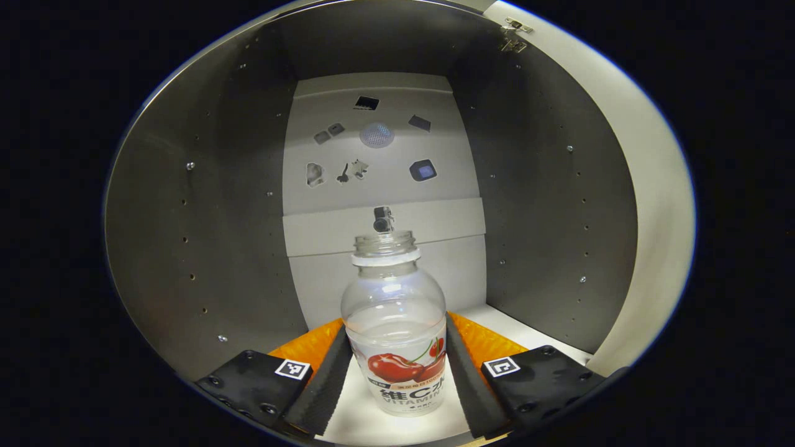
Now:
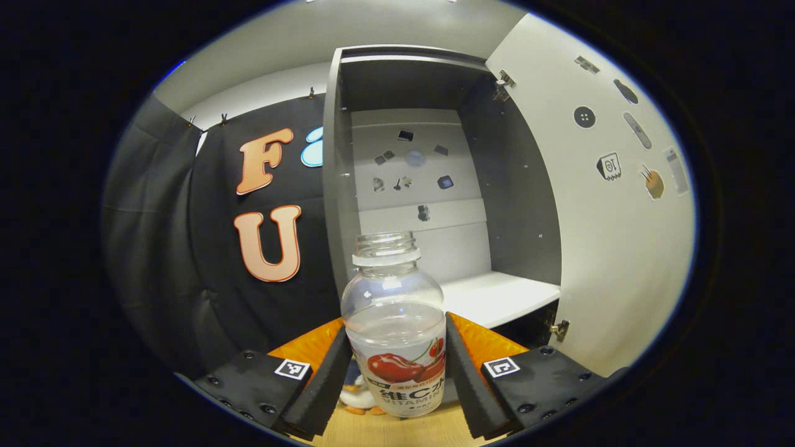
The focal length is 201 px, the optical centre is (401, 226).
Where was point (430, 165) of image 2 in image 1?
[400, 144]
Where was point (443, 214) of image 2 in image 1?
[415, 221]
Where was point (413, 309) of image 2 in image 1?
moved
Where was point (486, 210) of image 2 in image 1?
[485, 216]
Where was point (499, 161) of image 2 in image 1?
[512, 138]
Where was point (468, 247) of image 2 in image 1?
[453, 273]
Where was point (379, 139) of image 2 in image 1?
[327, 109]
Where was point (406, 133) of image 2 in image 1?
[368, 99]
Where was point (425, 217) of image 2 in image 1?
[385, 227]
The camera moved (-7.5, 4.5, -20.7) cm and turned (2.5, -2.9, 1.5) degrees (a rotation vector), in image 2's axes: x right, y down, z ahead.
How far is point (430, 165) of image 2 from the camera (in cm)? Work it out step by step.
Same point in image 1: (400, 144)
Lens distortion: too large to triangulate
Depth by eye: about 56.9 cm
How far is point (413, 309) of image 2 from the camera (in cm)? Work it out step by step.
Same point in image 1: it moved, so can't triangulate
Depth by eye: about 10.4 cm
